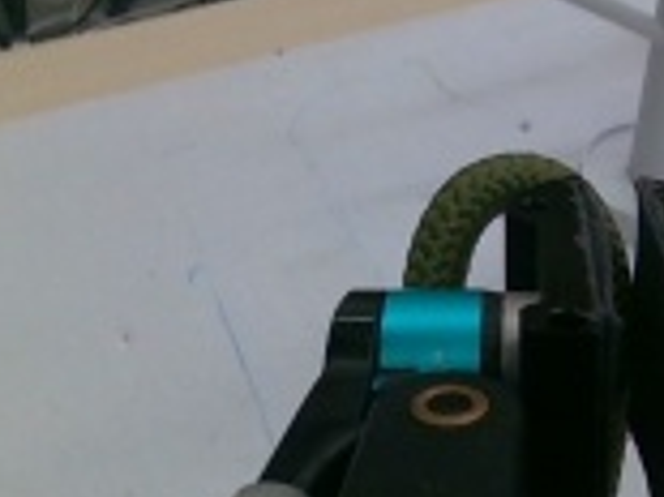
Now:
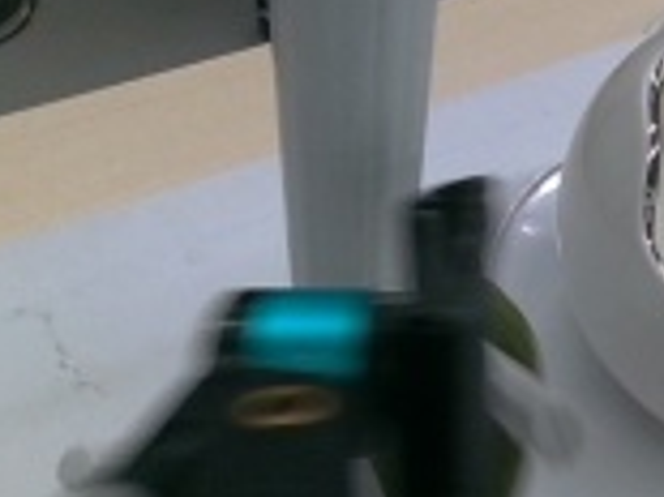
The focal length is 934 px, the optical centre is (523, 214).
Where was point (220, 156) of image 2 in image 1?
out of view
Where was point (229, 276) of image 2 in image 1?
[541, 46]
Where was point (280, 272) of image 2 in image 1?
[575, 45]
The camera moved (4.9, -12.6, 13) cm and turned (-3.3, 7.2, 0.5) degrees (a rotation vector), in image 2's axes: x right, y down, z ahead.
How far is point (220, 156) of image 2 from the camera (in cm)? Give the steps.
Same point in image 1: out of view, so can't triangulate
Estimated depth ≈ 35.1 cm
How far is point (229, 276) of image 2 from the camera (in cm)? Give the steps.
Same point in image 1: (541, 46)
Lens distortion: small
Corrected for the turn = (541, 46) rotated by (3.3, -7.2, -0.5) degrees = (421, -11)
Shift in y = -11 - 276 = -287 px
Pixels from centre = -11 - 214 = -225 px
Depth = (focal length · move down - pixels from centre · move ahead) / shift = (934 · (-12.6) - (-225) · 13) / (-287) = (-11768.4 - (-2925)) / (-287) = -8843.4 / (-287) = 30.8 cm
